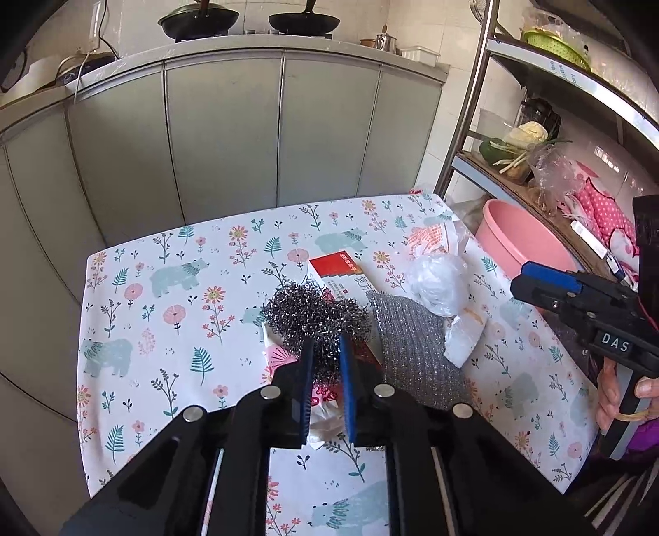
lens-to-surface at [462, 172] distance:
60.1 centimeters
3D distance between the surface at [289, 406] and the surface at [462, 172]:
74.5 centimeters
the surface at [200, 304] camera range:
20.9 centimeters
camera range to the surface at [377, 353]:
16.9 centimeters
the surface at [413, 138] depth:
105.4 centimeters
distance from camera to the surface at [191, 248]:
24.8 centimeters
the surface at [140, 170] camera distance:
64.6 centimeters
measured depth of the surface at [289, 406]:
7.6 centimeters
